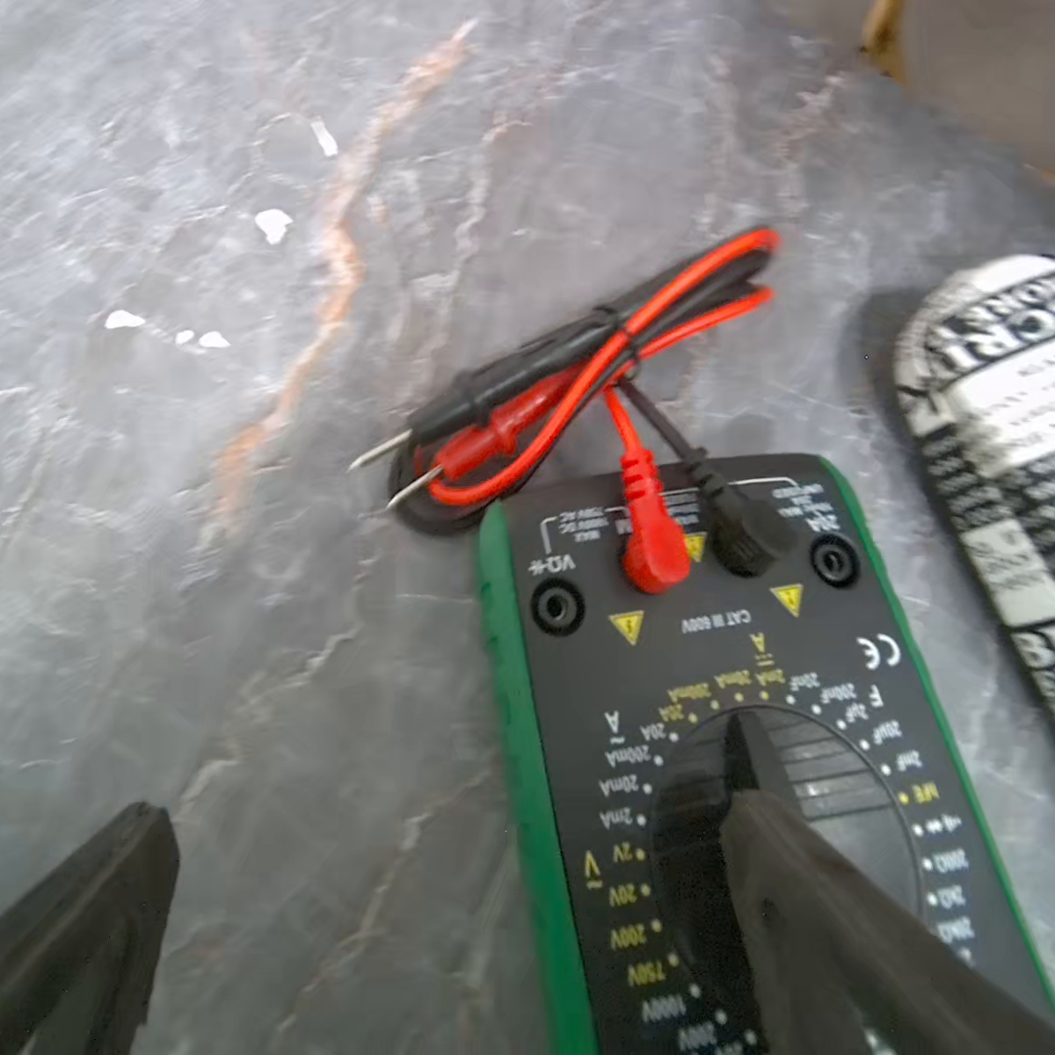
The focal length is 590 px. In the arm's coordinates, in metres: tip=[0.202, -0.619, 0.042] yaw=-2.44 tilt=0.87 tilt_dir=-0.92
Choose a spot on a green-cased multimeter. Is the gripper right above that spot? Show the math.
Green-cased multimeter: at (629, 675)
Going straight down, the gripper lands at: (445, 826)
Gap right in the image ≈ 0.031 m
Gap up in the image ≈ 0.022 m
Image right, in the arm's axes = (cos(yaw), sin(yaw)) = (cos(-2.44), sin(-2.44)) = (-0.764, -0.645)
Image up, in the arm's axes = (-sin(yaw), cos(yaw)) = (0.645, -0.764)
Move = gap right · image right + gap up · image up = 0.031 · (-0.764, -0.645) + 0.022 · (0.645, -0.764) = (-0.009, -0.037) m
Target = tip + move = (0.202, -0.619) + (-0.009, -0.037) = (0.193, -0.656) m
Length of the move = √((-0.009)² + (-0.037)²) = 0.038 m
Lined up (within 0.02 m)? 0.038 ≥ 0.02, so no
